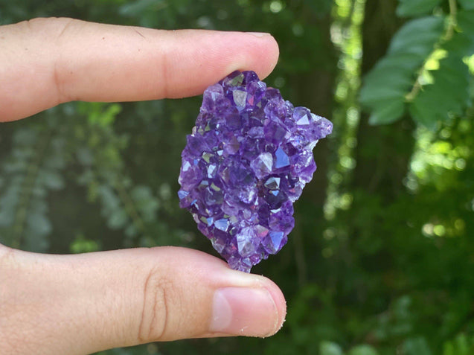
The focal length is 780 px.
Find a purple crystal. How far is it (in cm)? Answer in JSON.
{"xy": [248, 167], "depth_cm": 17.4}
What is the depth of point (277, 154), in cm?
17.3
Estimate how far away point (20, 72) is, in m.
0.190
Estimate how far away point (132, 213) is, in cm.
24.4
